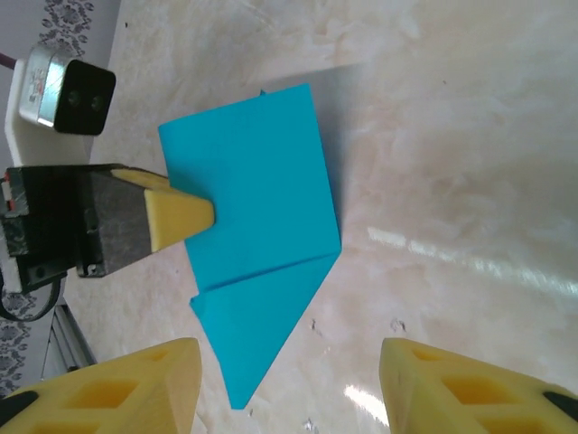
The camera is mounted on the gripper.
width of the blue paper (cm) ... 9
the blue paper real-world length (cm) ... 14
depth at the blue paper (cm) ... 19
